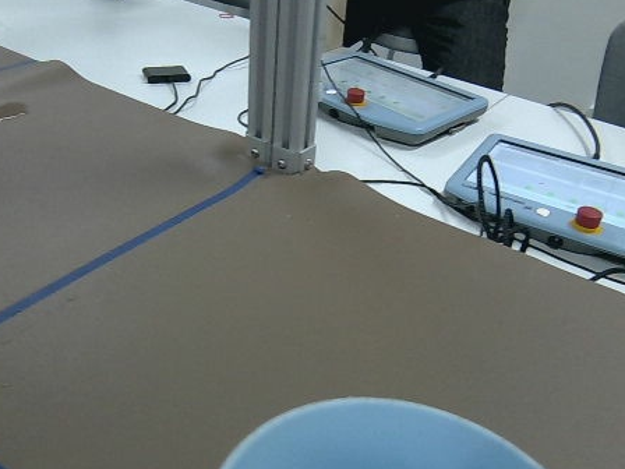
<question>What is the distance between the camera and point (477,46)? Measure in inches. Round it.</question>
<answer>Close to 57 in.</answer>
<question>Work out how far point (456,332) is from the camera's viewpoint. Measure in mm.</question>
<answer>Close to 453 mm.</answer>
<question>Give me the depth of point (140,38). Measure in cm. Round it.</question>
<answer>Its depth is about 127 cm.</answer>
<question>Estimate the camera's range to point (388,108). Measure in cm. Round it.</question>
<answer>I'd estimate 102 cm.</answer>
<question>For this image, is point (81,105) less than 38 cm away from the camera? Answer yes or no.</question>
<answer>No</answer>
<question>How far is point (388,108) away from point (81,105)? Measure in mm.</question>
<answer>Roughly 474 mm.</answer>
